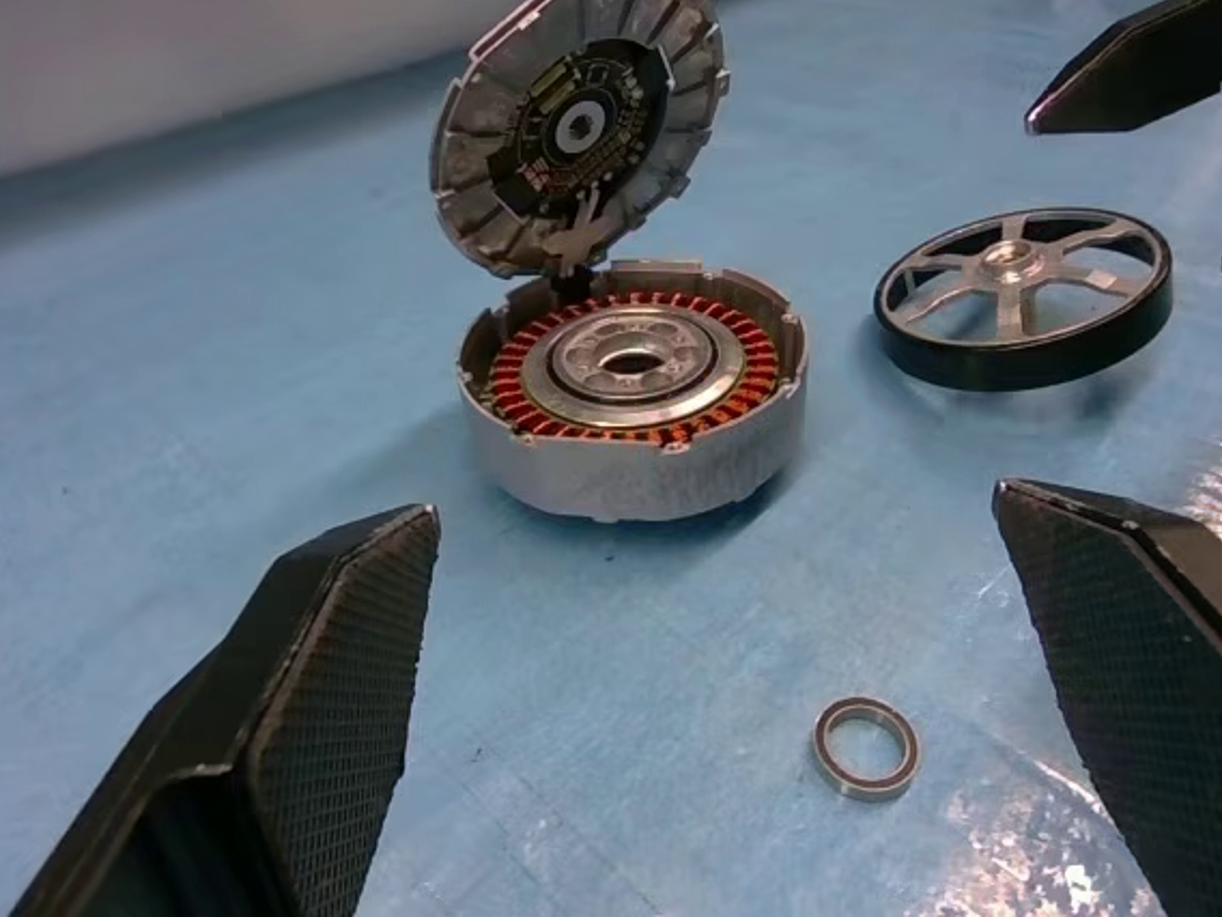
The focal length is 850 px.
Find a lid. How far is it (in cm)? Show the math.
Pixel: (575, 121)
Edge pixels: (446, 231), (711, 4)
Apparent size = √((711 - 446)² + (231 - 4)²) = 349 px
True size ≈ 9.1 cm
Depth = focal length · true size / apparent size = 850 · 9.1 / 349 = 22.2 cm
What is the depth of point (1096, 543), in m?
0.082
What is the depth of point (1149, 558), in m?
0.075
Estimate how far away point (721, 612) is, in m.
0.197
